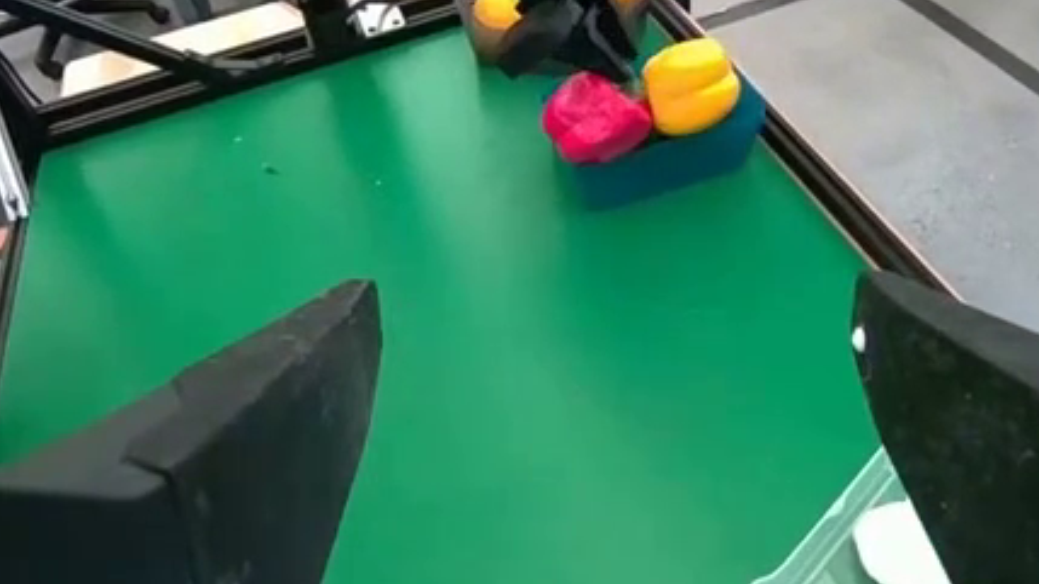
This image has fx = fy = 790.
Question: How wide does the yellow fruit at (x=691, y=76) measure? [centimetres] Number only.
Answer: 7.6

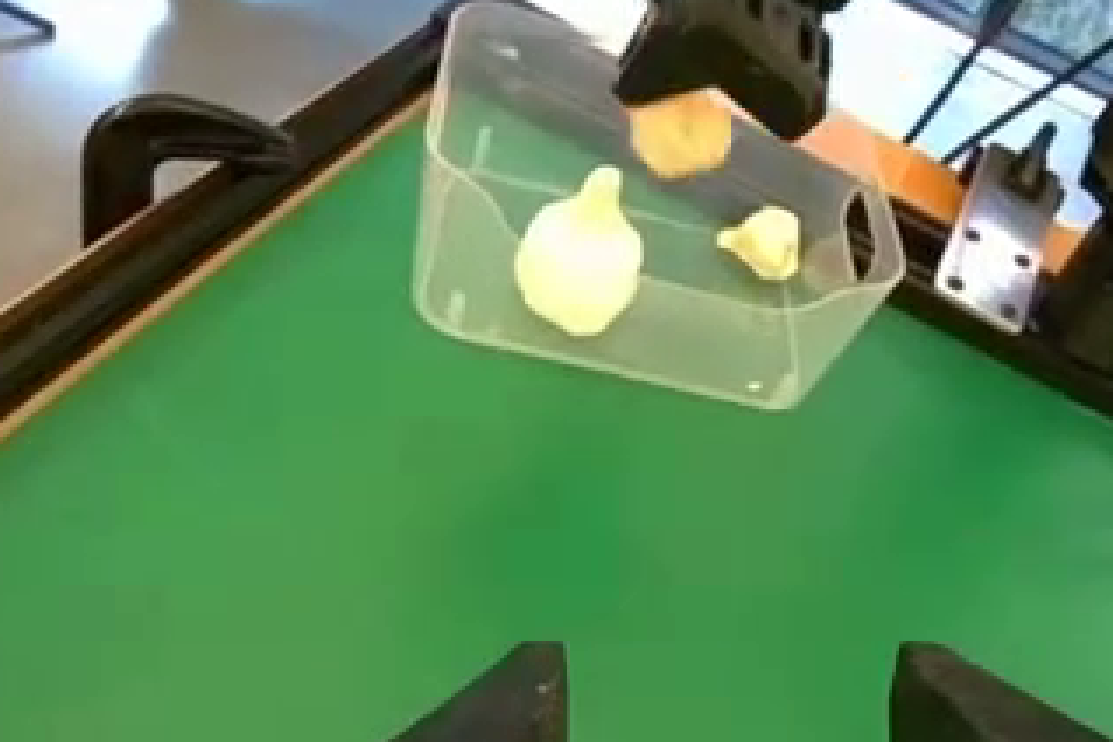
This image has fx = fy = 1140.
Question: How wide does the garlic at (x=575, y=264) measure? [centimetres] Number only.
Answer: 5.4

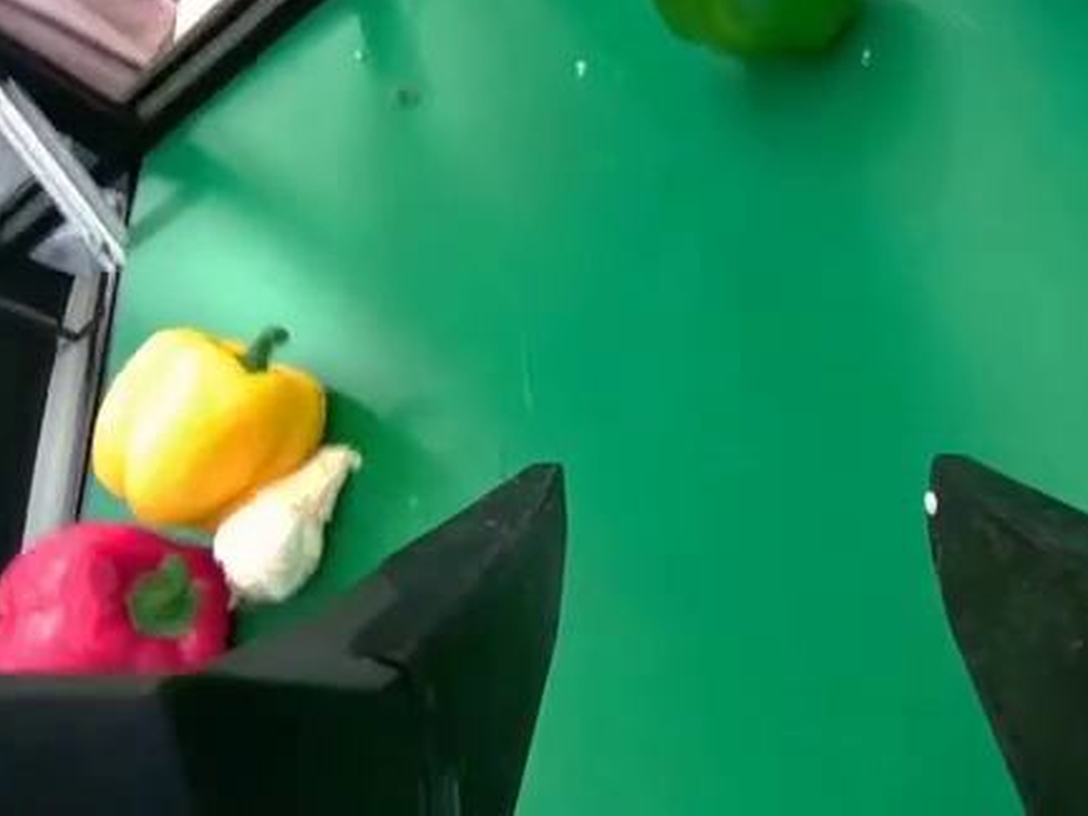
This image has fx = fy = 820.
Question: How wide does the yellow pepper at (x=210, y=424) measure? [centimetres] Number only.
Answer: 7.9

